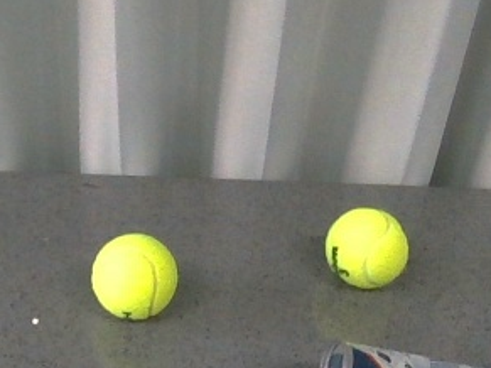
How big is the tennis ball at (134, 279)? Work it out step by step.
Actual span ~ 6.6 cm
Edges: (134, 233), (134, 319)
Apparent span = 319 - 233 = 86 px
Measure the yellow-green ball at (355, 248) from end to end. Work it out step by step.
Actual span ~ 6.6 cm
Edges: (326, 248), (407, 248)
Apparent span = 407 - 326 = 81 px
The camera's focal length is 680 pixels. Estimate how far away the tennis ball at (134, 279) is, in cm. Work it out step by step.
Depth = focal length * actual span / apparent span = 680 * 6.6 / 86 = 52.2 cm
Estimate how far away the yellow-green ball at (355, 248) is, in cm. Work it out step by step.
Depth = focal length * actual span / apparent span = 680 * 6.6 / 81 = 55.4 cm
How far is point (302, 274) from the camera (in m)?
0.601
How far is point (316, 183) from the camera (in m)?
0.755
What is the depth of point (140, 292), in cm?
50.7
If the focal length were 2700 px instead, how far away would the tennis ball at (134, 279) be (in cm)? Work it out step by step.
Depth = focal length * actual span / apparent span = 2700 * 6.6 / 86 = 207.2 cm
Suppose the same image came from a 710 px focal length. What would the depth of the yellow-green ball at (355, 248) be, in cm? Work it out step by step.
Depth = focal length * actual span / apparent span = 710 * 6.6 / 81 = 57.9 cm
